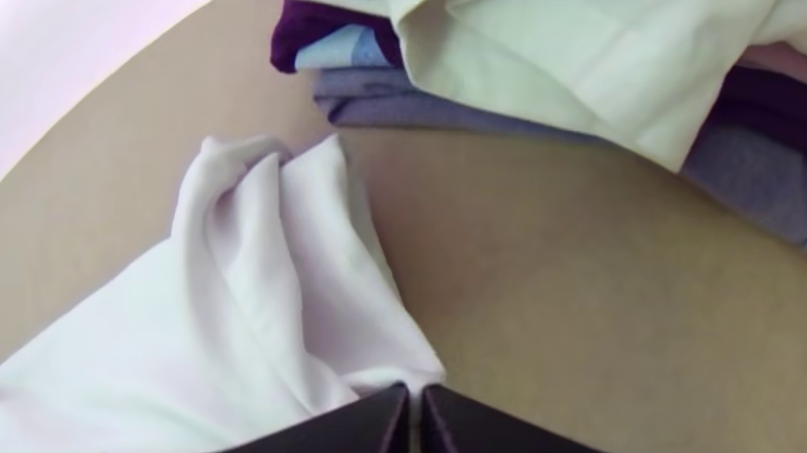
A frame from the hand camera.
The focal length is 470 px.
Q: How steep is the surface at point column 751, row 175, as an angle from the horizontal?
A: 23°
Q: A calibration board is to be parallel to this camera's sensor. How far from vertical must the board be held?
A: 67°
